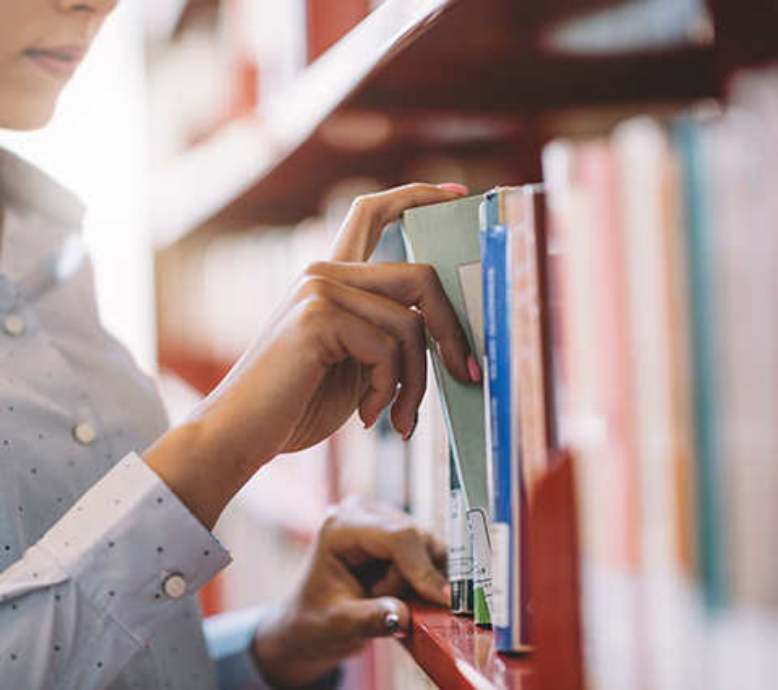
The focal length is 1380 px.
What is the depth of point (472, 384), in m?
0.65
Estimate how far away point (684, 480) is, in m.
0.50
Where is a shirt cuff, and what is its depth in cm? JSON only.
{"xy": [135, 548], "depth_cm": 63.1}
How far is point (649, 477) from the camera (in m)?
0.50
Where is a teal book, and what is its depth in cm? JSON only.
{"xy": [702, 365], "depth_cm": 49.9}
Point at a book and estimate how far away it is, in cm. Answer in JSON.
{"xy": [503, 428], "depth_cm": 58.3}
